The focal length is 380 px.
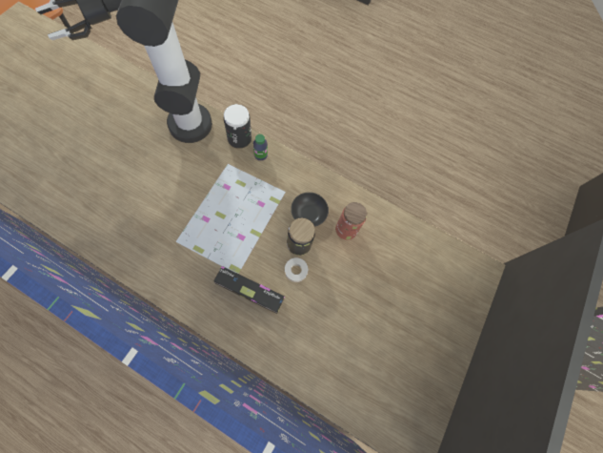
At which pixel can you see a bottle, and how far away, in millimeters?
[260,148], 1160 millimeters

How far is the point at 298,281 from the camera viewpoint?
1.102 metres

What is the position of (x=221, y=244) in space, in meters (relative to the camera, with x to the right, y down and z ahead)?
(-0.238, 0.052, 1.125)

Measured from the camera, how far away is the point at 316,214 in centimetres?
117.6

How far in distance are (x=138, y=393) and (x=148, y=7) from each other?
5.370 feet

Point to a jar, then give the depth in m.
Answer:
[300, 236], 1.018 m

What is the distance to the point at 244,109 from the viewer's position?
44.56 inches

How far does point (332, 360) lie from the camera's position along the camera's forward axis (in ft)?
3.417

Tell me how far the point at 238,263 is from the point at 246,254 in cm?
3.5

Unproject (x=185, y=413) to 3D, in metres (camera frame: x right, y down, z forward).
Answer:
(-0.526, 0.839, 1.760)

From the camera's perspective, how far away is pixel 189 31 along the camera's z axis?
2.519 meters

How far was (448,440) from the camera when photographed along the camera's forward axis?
97.1cm

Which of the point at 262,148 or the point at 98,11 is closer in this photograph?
the point at 98,11

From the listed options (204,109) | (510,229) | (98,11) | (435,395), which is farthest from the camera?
(510,229)

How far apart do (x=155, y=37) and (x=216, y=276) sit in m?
0.613

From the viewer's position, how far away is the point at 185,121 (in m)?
1.165

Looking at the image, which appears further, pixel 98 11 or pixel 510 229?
pixel 510 229

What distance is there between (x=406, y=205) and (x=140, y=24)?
1.720 metres

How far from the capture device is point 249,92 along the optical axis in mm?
2384
